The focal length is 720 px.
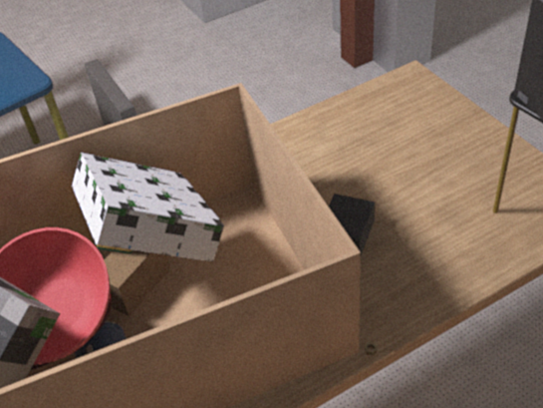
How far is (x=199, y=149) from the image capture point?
1.197m

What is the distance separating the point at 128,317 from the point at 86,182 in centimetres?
23.4

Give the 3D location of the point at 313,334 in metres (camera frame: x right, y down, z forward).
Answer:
(0.056, 0.174, 0.961)

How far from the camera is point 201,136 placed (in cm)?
118.1

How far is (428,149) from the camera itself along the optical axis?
1332 mm

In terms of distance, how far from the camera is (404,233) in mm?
1192

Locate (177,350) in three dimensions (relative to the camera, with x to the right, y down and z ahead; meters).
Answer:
(-0.112, 0.176, 0.864)

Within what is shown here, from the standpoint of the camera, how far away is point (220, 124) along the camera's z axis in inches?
46.47

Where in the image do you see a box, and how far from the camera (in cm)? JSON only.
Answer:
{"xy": [134, 277], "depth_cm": 108.9}

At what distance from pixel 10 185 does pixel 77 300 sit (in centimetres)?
24.6

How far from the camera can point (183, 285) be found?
3.768ft

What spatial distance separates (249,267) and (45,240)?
1.108 feet

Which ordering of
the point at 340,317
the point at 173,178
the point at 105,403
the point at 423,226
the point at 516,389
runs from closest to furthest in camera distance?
1. the point at 105,403
2. the point at 340,317
3. the point at 173,178
4. the point at 423,226
5. the point at 516,389

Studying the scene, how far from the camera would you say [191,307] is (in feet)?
3.664

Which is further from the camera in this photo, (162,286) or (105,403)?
(162,286)

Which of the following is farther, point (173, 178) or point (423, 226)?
point (423, 226)

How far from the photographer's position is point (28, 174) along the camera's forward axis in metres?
1.093

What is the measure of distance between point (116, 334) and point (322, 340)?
11.44 inches
